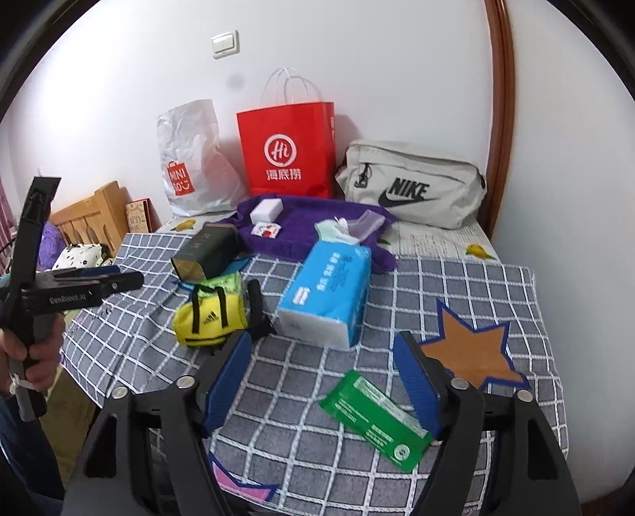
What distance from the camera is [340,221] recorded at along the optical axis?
476 millimetres

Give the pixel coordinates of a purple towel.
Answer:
(311, 220)

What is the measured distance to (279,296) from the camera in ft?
1.233

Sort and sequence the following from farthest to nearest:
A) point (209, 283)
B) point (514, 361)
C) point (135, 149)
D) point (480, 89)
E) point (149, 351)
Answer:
point (135, 149)
point (480, 89)
point (209, 283)
point (149, 351)
point (514, 361)

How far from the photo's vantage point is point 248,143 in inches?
21.82

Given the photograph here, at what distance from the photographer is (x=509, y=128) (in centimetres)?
44.6

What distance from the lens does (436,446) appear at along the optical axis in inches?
7.27

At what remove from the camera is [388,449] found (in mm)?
189

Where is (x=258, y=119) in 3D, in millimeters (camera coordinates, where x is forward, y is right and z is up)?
(507, -157, 372)

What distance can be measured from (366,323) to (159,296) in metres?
0.363

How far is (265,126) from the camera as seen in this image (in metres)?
0.516

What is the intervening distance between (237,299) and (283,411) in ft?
0.528

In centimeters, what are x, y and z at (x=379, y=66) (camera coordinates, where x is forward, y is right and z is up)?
(47.5, 15.2, 54.8)

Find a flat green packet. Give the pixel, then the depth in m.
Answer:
(375,421), 0.209 m

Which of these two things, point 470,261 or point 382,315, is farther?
point 470,261

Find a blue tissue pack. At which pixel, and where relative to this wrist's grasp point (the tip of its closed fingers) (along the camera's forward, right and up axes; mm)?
(330, 294), offset (162, 8, 8)

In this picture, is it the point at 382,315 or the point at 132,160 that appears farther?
the point at 132,160

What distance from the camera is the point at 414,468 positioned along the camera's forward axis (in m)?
0.170

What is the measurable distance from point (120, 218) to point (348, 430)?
117.9 centimetres

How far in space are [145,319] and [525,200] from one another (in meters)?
0.870
